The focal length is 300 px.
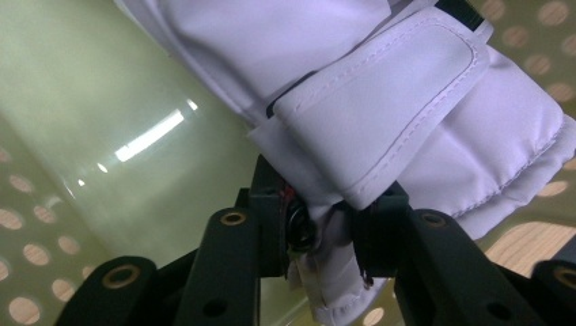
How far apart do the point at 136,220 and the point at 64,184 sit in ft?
0.118

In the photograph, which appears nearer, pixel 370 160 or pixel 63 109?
pixel 370 160

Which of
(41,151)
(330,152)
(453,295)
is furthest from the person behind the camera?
(41,151)

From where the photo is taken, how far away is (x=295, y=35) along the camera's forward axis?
3.09 inches

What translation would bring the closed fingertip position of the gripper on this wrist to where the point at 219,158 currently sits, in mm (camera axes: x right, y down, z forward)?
(-44, -9, 35)

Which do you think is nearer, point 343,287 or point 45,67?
point 343,287

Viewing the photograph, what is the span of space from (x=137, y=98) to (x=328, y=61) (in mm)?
103

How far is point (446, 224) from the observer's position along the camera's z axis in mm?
68

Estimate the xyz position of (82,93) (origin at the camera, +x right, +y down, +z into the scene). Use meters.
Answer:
(-0.098, -0.033, 0.139)

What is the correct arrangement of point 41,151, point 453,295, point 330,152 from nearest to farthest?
point 453,295, point 330,152, point 41,151

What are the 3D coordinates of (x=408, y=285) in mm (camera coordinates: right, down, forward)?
(29, 29, 70)

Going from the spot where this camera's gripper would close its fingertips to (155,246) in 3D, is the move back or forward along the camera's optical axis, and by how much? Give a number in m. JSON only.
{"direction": "forward", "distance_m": 0.027}

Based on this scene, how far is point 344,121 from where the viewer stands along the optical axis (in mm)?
73

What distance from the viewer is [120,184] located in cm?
13.9

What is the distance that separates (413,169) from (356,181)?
0.123ft

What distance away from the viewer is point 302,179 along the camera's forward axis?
8.3 cm

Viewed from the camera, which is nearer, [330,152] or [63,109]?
[330,152]

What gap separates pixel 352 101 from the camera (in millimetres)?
74

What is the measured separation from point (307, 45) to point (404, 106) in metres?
0.030

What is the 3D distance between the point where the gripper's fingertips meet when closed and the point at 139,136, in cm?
8.9

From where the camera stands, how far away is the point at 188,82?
0.147 meters

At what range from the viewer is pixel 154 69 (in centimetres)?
14.5

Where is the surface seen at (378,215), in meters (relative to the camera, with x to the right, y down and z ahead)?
(0.023, 0.013, 0.074)

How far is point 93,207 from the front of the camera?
0.136m

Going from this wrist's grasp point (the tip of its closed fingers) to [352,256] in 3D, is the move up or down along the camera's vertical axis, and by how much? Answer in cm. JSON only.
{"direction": "down", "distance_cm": 2.1}

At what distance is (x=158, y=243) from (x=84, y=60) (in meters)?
0.096

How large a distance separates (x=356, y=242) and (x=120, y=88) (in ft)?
0.428
